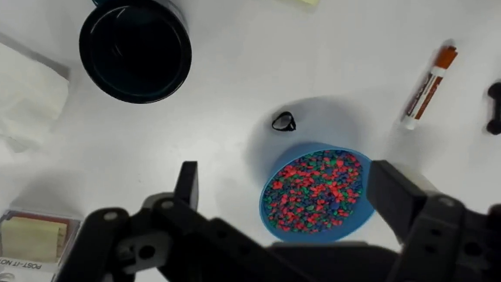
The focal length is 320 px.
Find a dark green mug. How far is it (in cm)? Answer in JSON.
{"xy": [136, 50], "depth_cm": 38.3}
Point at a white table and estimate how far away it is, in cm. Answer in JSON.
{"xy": [214, 141], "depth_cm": 47.3}
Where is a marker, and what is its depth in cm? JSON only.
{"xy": [428, 89], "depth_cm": 44.2}
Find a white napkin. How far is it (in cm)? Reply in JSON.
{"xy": [6, 89], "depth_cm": 40.4}
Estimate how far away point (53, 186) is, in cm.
48.7
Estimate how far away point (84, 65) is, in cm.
30.9
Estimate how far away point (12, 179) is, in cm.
47.5
